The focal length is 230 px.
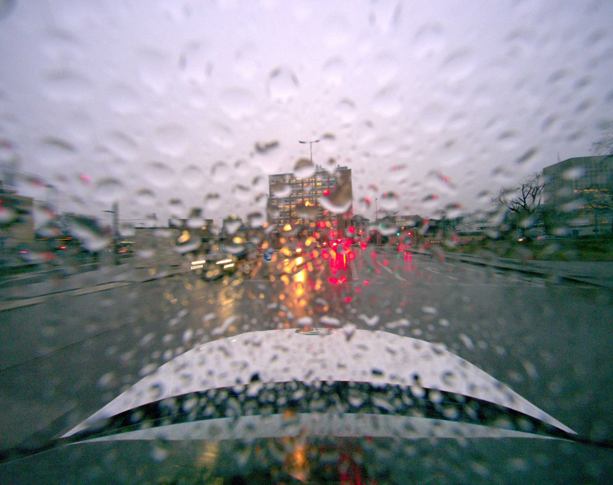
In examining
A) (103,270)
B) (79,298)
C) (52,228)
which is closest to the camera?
(79,298)

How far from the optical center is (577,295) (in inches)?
243

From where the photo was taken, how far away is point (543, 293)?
21.1ft

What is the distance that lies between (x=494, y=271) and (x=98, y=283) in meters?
17.9

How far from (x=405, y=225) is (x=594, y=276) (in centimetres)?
3355

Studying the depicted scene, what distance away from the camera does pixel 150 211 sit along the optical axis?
1646cm

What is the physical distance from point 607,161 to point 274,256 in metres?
35.7

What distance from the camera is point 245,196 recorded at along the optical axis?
33.8 ft

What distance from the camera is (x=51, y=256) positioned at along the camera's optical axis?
11.4 m

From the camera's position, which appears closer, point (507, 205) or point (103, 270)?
point (103, 270)

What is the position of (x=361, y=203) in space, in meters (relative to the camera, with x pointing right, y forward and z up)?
(11.58, 52.51, 8.53)

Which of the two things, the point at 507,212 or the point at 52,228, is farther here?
the point at 507,212

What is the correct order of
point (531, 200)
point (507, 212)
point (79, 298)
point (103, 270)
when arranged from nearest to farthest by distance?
point (79, 298) < point (103, 270) < point (531, 200) < point (507, 212)

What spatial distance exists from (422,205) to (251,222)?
36.9 m

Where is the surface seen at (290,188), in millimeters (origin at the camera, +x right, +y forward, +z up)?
(-927, 10438, 2360)

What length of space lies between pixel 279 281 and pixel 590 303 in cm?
940

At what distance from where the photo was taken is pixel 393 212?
41402 mm

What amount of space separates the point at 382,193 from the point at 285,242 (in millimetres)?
35043

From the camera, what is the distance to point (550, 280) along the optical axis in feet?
27.5

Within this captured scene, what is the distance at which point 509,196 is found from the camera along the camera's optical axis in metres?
37.9

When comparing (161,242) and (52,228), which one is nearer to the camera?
(52,228)

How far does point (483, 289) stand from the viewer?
22.9 feet

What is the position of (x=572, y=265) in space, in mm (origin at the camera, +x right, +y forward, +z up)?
(12688, 11136, -1158)
